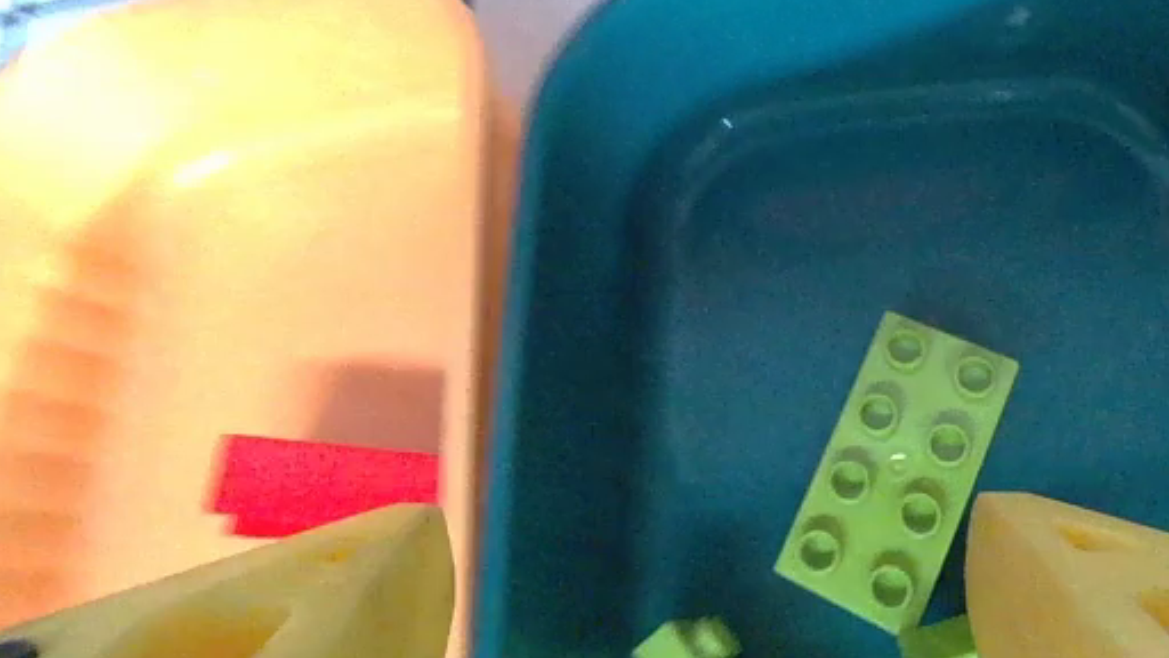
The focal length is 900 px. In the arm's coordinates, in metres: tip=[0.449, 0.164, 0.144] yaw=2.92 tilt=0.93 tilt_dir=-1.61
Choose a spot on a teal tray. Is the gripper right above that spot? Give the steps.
Teal tray: at (1074, 131)
Spot straight below the gripper: (828, 595)
Gap right in the image ≈ 0.071 m
Gap up in the image ≈ 0.109 m
Image right, in the arm's axes = (cos(yaw), sin(yaw)) = (cos(2.92), sin(2.92)) = (-0.976, 0.220)
Image up, in the arm's axes = (-sin(yaw), cos(yaw)) = (-0.220, -0.976)
Move = gap right · image right + gap up · image up = 0.071 · (-0.976, 0.220) + 0.109 · (-0.220, -0.976) = (-0.093, -0.091) m
Target = tip + move = (0.449, 0.164) + (-0.093, -0.091) = (0.356, 0.073) m
Distance to move = √((-0.093)² + (-0.091)²) = 0.130 m
Lined up (within 0.02 m)? 0.130 ≥ 0.02, so no
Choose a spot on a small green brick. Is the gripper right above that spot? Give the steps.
Small green brick: at (891, 490)
Spot straight below the gripper: (828, 595)
Gap right in the image ≈ 0.016 m
Gap up in the image ≈ 0.020 m
Image right, in the arm's axes = (cos(yaw), sin(yaw)) = (cos(2.92), sin(2.92)) = (-0.976, 0.220)
Image up, in the arm's axes = (-sin(yaw), cos(yaw)) = (-0.220, -0.976)
Move = gap right · image right + gap up · image up = 0.016 · (-0.976, 0.220) + 0.020 · (-0.220, -0.976) = (-0.020, -0.016) m
Target = tip + move = (0.449, 0.164) + (-0.020, -0.016) = (0.429, 0.148) m
Distance to move = √((-0.020)² + (-0.016)²) = 0.026 m
Lined up (within 0.02 m)? 0.026 ≥ 0.02, so no
